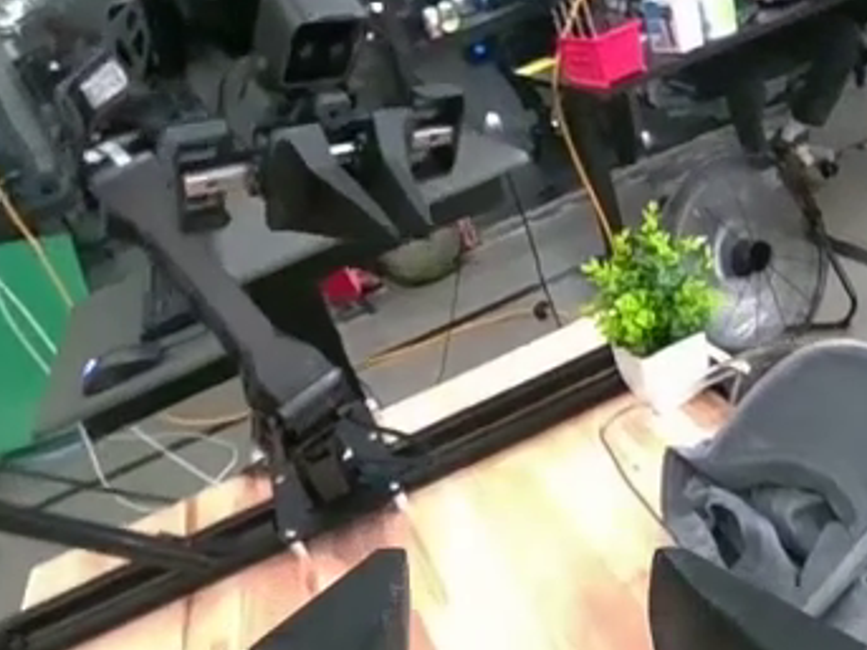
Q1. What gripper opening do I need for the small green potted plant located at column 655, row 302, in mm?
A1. about 102 mm

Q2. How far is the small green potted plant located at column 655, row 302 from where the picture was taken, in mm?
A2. about 706 mm

